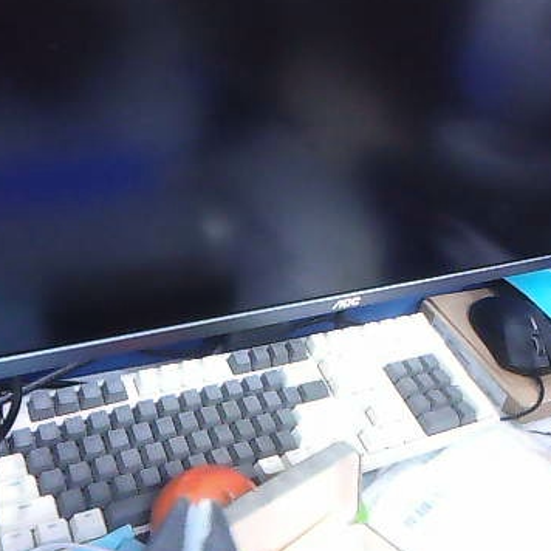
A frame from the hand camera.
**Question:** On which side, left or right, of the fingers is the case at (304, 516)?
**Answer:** right

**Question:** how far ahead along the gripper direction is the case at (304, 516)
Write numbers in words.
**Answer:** two hundred thirty-nine millimetres

